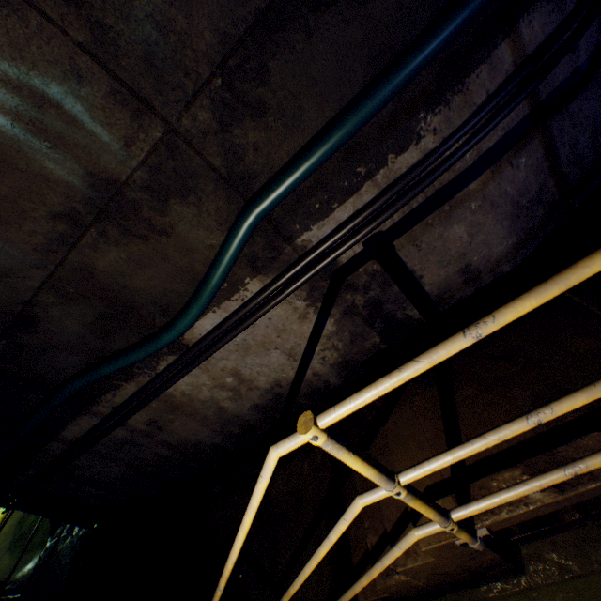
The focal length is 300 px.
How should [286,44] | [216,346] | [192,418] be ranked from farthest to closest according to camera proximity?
[192,418] → [216,346] → [286,44]

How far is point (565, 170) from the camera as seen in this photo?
2.13 m

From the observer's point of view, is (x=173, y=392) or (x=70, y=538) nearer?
(x=173, y=392)

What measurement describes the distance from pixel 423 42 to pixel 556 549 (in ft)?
9.76

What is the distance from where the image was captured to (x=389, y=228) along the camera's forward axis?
2076mm

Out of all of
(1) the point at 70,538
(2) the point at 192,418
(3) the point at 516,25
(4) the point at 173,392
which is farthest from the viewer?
(1) the point at 70,538

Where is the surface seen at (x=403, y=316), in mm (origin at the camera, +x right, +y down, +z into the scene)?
(858, 137, 2508)

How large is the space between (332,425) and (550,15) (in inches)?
134

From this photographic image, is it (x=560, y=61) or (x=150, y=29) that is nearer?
(x=150, y=29)

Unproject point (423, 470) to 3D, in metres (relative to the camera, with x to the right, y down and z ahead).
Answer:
(0.46, 0.63, 1.12)

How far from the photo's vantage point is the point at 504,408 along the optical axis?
1737 mm

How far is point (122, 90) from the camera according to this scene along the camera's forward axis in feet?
4.74

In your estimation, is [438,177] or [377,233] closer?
[438,177]

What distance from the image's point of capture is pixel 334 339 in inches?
103

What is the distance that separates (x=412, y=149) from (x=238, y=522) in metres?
4.01

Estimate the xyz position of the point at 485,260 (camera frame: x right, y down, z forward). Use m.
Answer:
(1.39, -0.30, 2.26)

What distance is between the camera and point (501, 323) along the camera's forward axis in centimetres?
75

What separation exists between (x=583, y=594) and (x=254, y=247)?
2.89 m

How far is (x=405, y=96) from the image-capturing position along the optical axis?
1646mm

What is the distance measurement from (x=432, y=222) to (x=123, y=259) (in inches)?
83.7

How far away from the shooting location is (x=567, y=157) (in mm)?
2098

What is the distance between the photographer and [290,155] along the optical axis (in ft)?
5.80

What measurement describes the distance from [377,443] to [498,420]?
90cm
